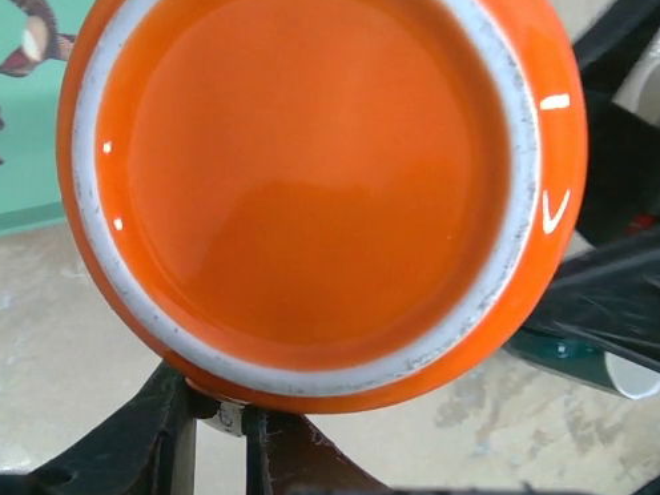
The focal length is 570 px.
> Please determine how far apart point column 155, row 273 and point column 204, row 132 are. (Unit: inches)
0.9 inches
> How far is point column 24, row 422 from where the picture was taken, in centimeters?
31.2 centimeters
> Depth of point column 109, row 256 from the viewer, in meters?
0.087 meters
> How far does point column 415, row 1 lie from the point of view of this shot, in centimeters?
7.9 centimeters
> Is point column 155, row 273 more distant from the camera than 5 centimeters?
yes
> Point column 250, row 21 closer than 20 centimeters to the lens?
yes
